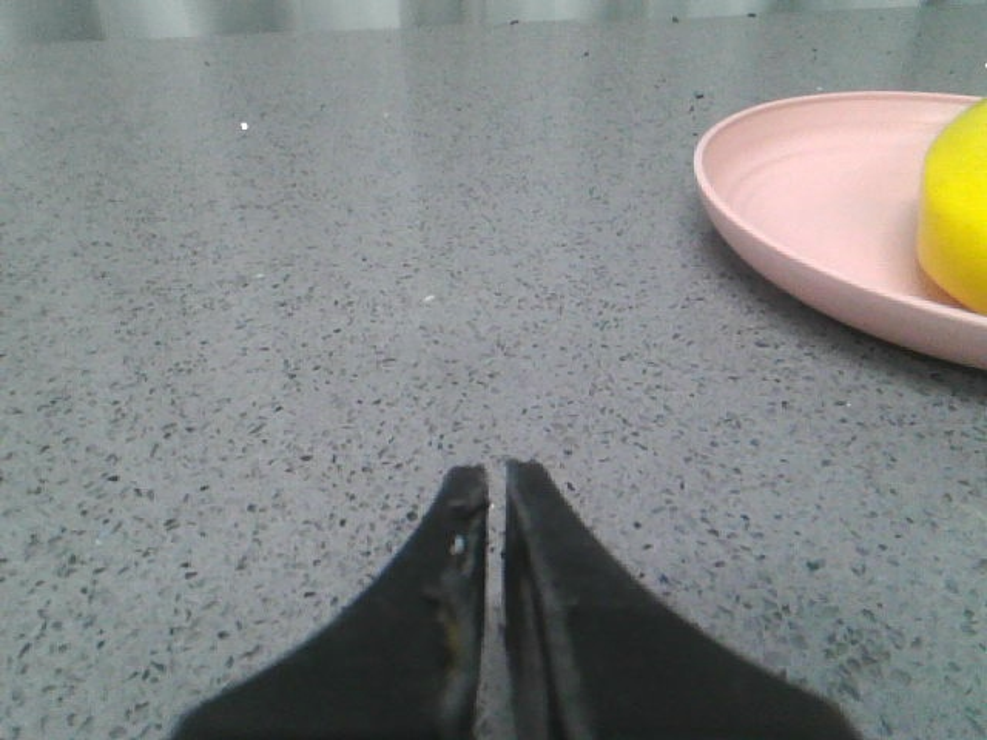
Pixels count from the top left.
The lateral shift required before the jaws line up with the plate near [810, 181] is 12.9 cm right.
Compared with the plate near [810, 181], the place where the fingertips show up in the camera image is lower.
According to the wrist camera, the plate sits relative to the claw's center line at 2.4 cm up.
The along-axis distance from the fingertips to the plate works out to 20.8 cm.
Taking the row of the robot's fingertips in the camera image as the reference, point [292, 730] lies below it.
